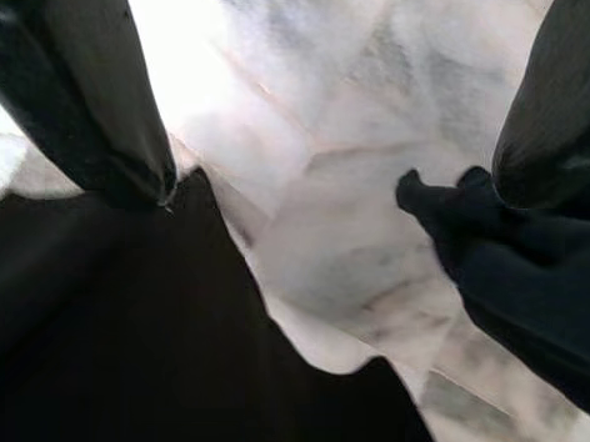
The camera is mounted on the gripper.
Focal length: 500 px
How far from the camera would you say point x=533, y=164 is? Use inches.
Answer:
Roughly 3.3in.
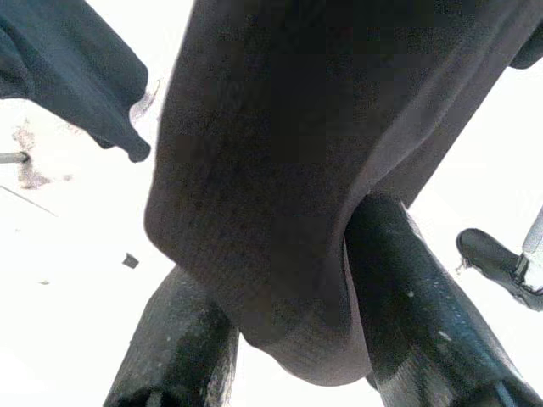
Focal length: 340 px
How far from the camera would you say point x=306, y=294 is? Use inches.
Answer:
Roughly 2.7in.
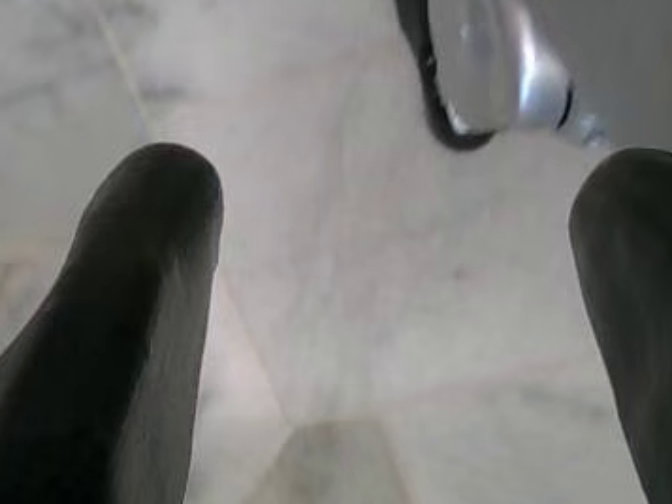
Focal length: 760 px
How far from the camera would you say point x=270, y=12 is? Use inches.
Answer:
Roughly 21.8in.
